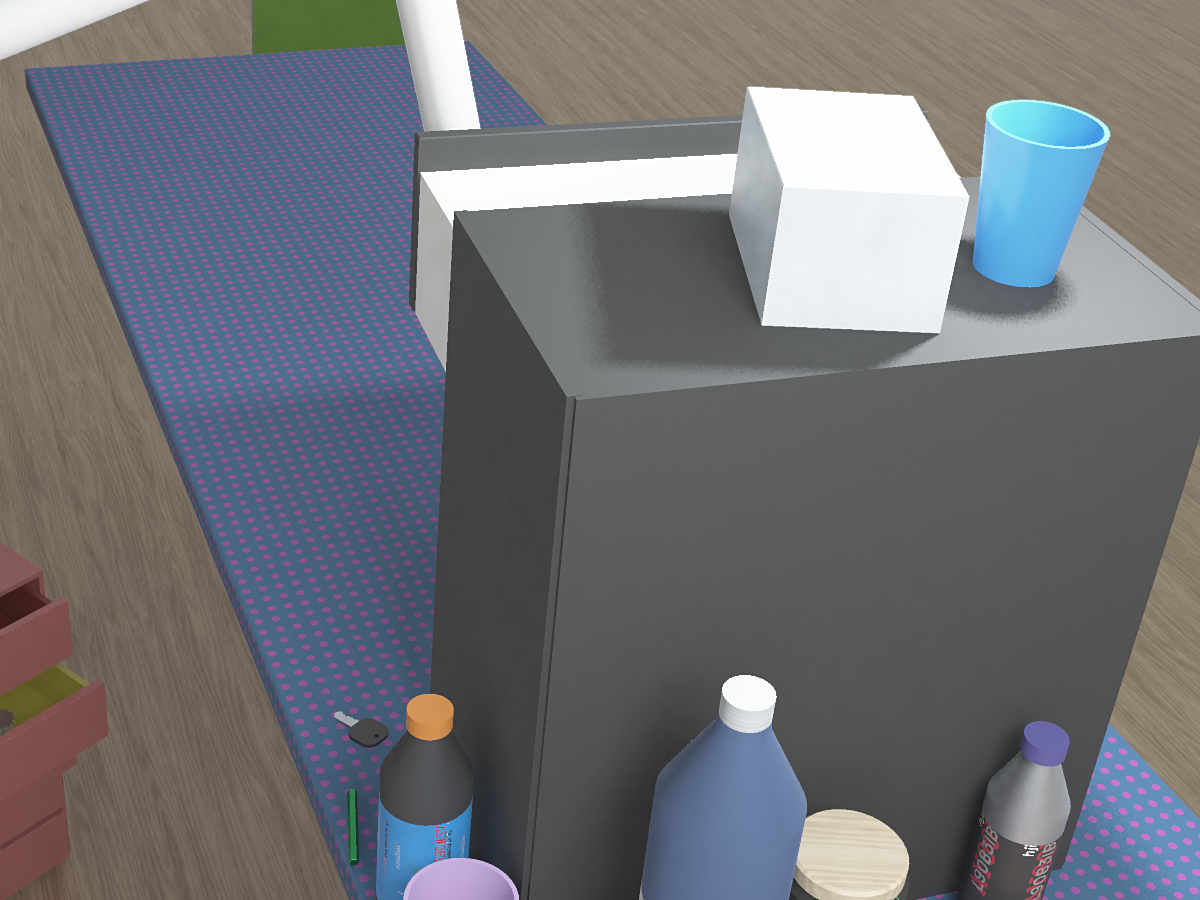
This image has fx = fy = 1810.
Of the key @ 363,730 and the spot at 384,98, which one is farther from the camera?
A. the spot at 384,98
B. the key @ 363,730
A
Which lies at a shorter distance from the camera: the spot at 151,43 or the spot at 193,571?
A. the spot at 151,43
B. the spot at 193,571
B
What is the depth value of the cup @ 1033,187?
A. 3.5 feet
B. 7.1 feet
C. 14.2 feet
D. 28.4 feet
A
